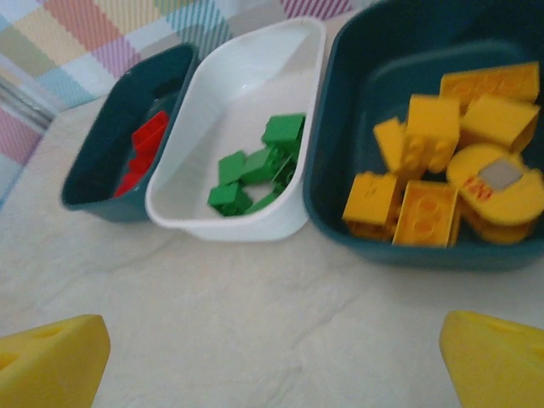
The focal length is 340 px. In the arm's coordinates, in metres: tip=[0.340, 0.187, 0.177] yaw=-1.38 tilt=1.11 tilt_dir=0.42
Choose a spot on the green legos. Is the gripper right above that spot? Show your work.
Green legos: at (255, 166)
Where the gripper would land: (383, 387)
Offset right in the picture ≈ -0.078 m
Offset up in the picture ≈ 0.192 m
Picture right, in the arm's axes = (cos(yaw), sin(yaw)) = (cos(-1.38), sin(-1.38)) = (0.190, -0.982)
Picture up, in the arm's axes = (-sin(yaw), cos(yaw)) = (0.982, 0.190)
Move = offset right · picture right + offset up · picture up = -0.078 · (0.190, -0.982) + 0.192 · (0.982, 0.190) = (0.174, 0.113) m
Goal = tip + move = (0.340, 0.187) + (0.174, 0.113) = (0.514, 0.300) m
Distance to move = √(0.174² + 0.113²) = 0.207 m
Lined up (within 0.02 m)? 0.207 ≥ 0.02, so no
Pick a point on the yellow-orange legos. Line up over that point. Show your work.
Yellow-orange legos: at (426, 136)
Where the gripper would land: (383, 387)
Offset right in the picture ≈ 0.067 m
Offset up in the picture ≈ 0.135 m
Picture right, in the arm's axes = (cos(yaw), sin(yaw)) = (cos(-1.38), sin(-1.38)) = (0.190, -0.982)
Picture up, in the arm's axes = (-sin(yaw), cos(yaw)) = (0.982, 0.190)
Move = offset right · picture right + offset up · picture up = 0.067 · (0.190, -0.982) + 0.135 · (0.982, 0.190) = (0.145, -0.040) m
Goal = tip + move = (0.340, 0.187) + (0.145, -0.040) = (0.485, 0.147) m
Distance to move = √(0.145² + (-0.040)²) = 0.150 m
Lined up before the move (within 0.02 m)? 0.150 ≥ 0.02, so no
